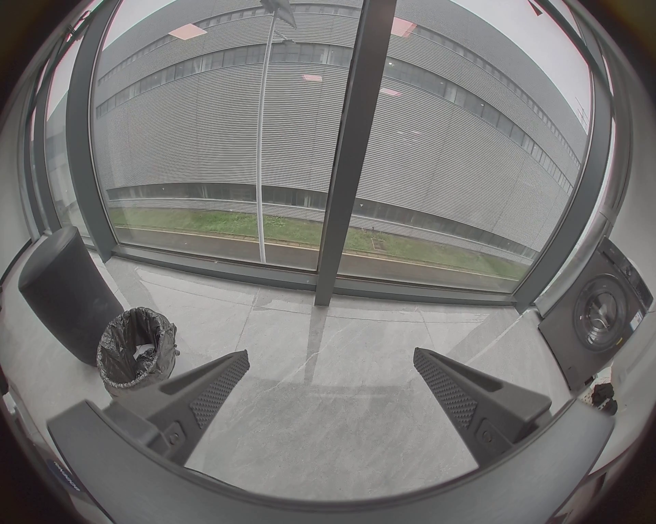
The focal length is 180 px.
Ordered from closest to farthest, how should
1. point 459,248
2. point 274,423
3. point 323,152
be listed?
1. point 274,423
2. point 323,152
3. point 459,248

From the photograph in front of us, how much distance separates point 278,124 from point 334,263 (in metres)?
0.523

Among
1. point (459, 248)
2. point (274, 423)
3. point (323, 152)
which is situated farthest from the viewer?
point (459, 248)

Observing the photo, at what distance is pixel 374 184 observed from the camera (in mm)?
613

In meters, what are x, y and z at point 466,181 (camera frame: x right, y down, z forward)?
(0.566, -0.331, 0.568)

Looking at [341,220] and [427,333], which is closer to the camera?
[341,220]

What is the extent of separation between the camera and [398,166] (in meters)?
0.564

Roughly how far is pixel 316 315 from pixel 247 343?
0.967 ft

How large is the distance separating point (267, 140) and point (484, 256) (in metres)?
1.181

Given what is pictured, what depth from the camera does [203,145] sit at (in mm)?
510

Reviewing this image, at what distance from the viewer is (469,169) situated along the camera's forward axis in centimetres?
53.4

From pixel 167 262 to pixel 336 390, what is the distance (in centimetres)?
100.0

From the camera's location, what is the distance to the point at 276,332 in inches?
25.05

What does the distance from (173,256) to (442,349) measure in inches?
55.61

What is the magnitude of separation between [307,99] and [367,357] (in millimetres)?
913

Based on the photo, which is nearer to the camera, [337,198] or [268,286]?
[337,198]

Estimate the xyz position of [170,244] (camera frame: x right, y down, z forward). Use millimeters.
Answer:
(-867, -100, 778)

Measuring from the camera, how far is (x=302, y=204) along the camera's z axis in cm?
66.6

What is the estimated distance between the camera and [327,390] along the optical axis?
497 mm

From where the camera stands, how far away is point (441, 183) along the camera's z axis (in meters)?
0.588

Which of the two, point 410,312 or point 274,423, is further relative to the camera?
point 410,312

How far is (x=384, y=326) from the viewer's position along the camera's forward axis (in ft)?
2.368

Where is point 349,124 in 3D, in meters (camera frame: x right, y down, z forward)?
(0.054, -0.338, 0.364)
